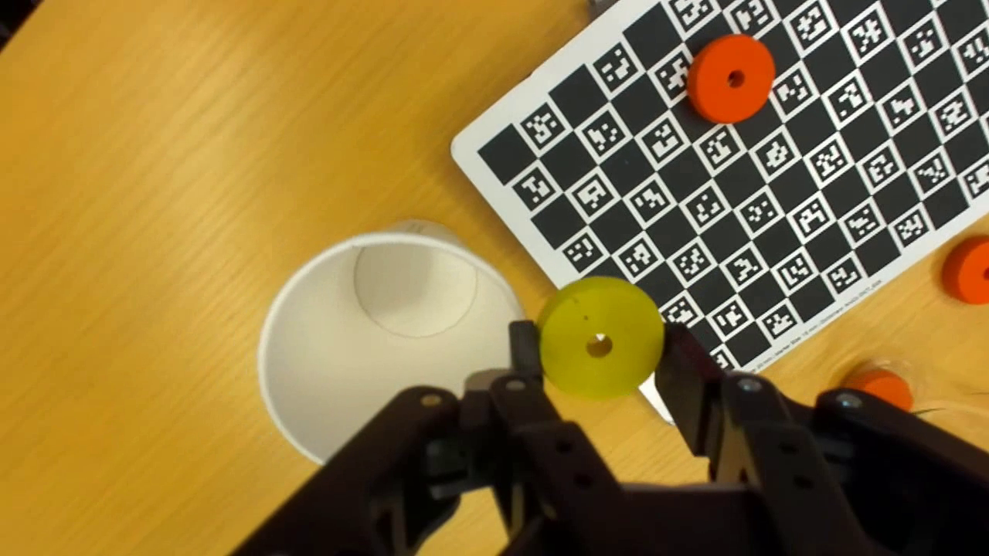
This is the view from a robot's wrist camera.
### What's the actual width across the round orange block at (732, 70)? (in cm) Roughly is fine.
Just about 4cm.

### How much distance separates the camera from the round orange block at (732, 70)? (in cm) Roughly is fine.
Estimated at 25cm.

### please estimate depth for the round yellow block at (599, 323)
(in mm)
Roughly 159mm.

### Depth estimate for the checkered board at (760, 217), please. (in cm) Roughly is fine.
Depth: 28cm.

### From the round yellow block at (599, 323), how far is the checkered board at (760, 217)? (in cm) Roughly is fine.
Around 16cm, point to point.

